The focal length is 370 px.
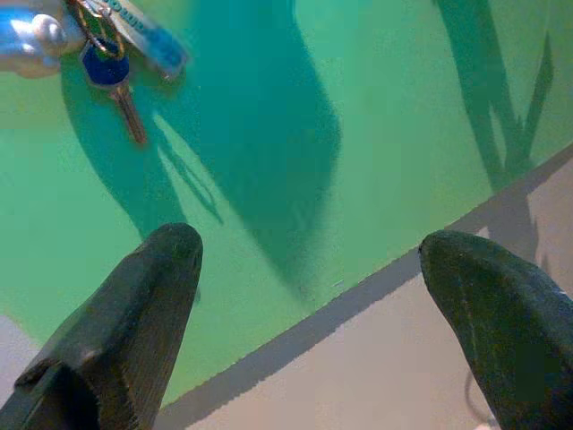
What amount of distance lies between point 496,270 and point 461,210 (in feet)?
0.918

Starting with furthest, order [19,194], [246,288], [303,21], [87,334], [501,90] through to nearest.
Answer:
[501,90] > [246,288] > [303,21] > [19,194] > [87,334]

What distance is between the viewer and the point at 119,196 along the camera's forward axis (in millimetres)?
188

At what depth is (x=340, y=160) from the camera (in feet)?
0.801

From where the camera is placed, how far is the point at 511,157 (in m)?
0.332

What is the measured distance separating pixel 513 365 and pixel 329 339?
0.289m

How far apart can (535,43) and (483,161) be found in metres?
0.099

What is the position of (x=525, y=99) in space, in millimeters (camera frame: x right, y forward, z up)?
(204, 309, 103)

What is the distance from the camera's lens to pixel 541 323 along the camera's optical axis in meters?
0.062

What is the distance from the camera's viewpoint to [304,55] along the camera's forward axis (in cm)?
20.2

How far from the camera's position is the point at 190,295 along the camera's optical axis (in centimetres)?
9.5

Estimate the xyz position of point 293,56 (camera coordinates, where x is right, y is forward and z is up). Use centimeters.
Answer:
(0.2, 20.0, 9.0)

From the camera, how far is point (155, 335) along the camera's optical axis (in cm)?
7.2

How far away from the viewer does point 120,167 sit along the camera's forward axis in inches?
7.15

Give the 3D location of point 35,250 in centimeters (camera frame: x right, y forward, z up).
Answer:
(-12.9, 18.1, -1.6)

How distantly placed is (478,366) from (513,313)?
19 mm

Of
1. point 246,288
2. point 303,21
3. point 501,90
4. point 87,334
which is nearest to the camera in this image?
point 87,334

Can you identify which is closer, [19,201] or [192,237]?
[192,237]

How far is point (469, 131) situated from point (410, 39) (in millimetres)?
101

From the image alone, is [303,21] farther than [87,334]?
Yes

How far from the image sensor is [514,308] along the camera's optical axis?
0.068 meters

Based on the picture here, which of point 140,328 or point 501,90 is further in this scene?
point 501,90

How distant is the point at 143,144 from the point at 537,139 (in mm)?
349
